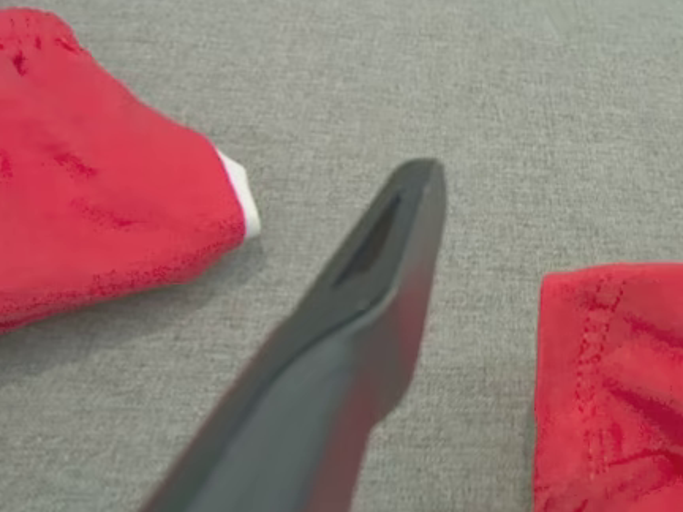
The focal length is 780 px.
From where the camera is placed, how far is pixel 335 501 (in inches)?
3.04

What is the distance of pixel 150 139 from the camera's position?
21.9 centimetres

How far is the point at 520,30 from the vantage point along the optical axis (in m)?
0.31

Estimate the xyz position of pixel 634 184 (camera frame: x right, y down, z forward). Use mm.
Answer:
(95, -22, 244)

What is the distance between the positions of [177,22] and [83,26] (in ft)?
0.10

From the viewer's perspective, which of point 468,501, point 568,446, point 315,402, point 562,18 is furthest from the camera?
point 562,18

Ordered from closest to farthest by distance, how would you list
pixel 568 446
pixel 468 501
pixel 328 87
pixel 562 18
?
pixel 568 446
pixel 468 501
pixel 328 87
pixel 562 18

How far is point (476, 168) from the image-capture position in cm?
25.1

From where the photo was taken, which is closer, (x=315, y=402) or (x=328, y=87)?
(x=315, y=402)

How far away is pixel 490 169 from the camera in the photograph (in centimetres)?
25.1

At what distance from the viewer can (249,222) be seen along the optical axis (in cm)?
21.5

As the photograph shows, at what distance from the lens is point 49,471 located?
7.85 inches

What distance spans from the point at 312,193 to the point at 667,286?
0.12 m

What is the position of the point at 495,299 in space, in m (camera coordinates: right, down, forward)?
(0.042, 0.013, 0.218)

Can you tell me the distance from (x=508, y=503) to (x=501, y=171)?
107 millimetres

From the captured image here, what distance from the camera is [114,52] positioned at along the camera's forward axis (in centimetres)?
29.6

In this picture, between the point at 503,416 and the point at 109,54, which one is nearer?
the point at 503,416

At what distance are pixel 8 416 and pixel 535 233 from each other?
0.14 meters

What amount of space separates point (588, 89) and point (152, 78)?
0.505 feet

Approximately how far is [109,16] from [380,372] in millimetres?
266

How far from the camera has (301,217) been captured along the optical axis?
0.24 m

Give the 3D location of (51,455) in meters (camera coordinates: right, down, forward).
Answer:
(-0.061, 0.043, 0.202)

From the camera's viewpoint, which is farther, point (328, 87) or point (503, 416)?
point (328, 87)
